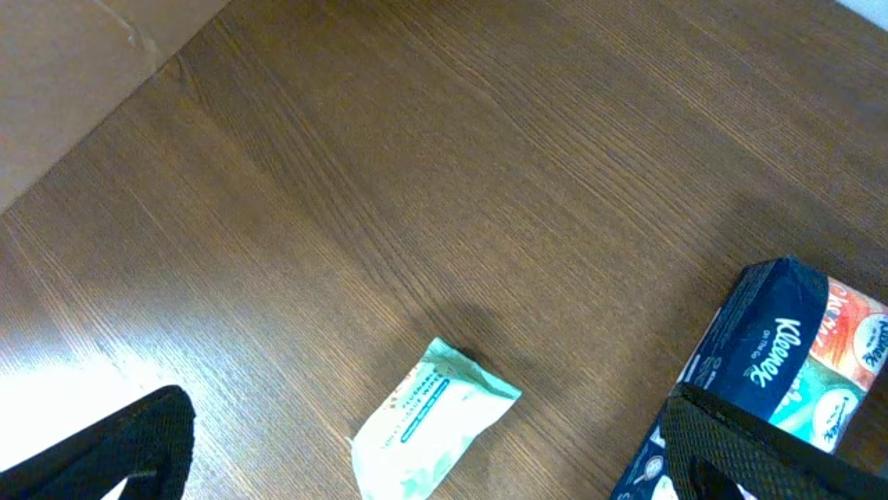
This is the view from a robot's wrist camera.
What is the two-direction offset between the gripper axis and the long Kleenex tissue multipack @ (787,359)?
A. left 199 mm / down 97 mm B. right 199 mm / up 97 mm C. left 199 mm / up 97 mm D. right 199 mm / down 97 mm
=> D
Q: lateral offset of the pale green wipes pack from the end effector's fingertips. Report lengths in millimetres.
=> right 5 mm
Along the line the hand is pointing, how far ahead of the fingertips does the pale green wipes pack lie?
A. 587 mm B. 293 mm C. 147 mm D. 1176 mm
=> C
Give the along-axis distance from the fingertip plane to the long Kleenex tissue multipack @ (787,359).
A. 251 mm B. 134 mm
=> B
